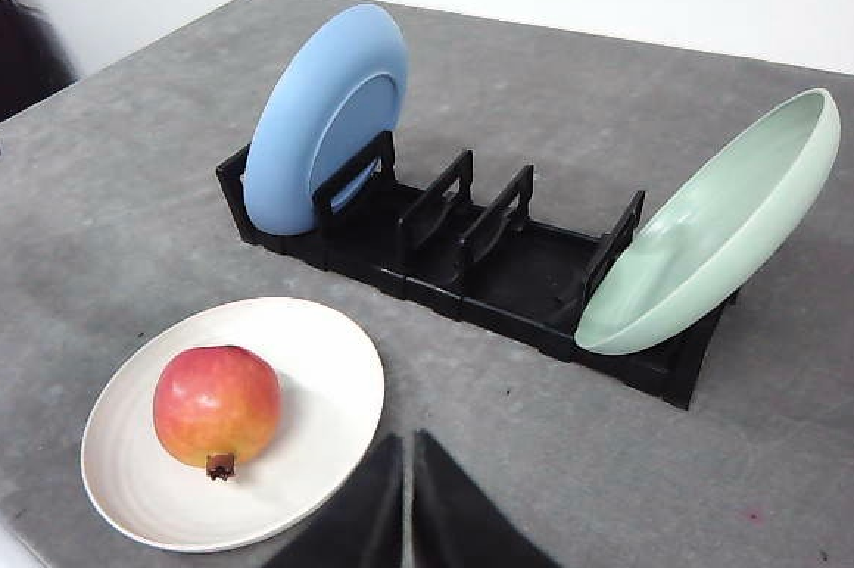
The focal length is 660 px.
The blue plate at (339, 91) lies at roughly 47.2 centimetres from the camera.
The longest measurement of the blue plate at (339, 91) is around 18.2 centimetres.
